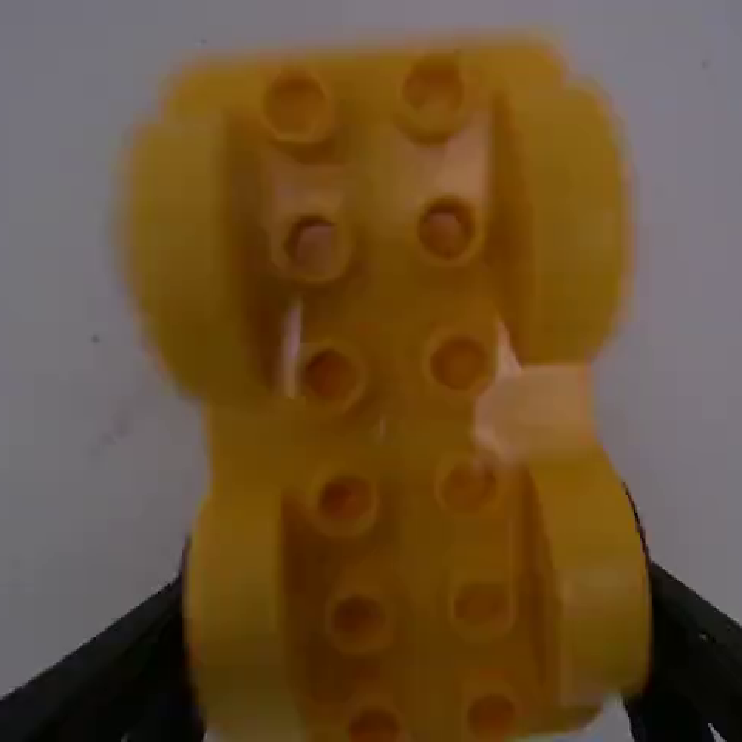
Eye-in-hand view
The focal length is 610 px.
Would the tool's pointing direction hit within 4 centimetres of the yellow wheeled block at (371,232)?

No.

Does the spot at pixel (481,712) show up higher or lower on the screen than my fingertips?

Lower.

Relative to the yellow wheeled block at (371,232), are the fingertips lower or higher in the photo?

Lower.

